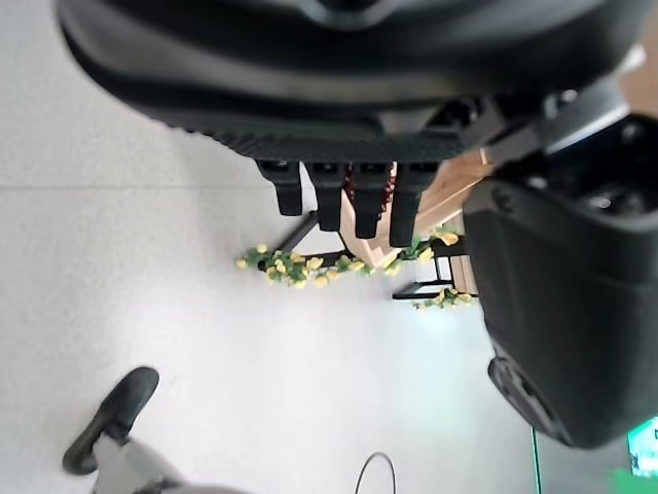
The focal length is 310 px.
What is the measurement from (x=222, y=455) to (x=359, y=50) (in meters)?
0.855

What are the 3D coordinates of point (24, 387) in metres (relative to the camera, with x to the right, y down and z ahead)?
(-0.496, 0.202, 0.474)

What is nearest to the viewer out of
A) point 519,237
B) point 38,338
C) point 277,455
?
point 519,237

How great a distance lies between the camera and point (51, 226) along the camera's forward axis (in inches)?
20.50

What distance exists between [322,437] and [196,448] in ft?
1.374

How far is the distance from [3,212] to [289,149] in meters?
0.650

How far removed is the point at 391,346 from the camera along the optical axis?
4.479 ft

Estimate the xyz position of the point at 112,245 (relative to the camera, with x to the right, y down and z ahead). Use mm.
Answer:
(-433, -22, 585)

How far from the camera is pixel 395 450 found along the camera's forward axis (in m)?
1.292

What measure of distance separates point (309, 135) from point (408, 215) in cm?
8.5

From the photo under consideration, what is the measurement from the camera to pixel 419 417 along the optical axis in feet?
4.903

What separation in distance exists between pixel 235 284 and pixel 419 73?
788mm

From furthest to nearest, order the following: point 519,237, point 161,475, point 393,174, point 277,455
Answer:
point 277,455 > point 161,475 > point 393,174 > point 519,237

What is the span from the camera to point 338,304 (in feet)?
3.637

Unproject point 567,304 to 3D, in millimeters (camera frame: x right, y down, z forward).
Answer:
(46, 10, 64)

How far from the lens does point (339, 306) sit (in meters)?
1.107

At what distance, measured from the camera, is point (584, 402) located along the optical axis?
0.068 meters

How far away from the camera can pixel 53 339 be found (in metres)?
0.510

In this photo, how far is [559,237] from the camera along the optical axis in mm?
59

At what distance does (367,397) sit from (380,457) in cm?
23.6

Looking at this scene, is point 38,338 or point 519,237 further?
point 38,338

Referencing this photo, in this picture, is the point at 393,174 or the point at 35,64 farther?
the point at 35,64
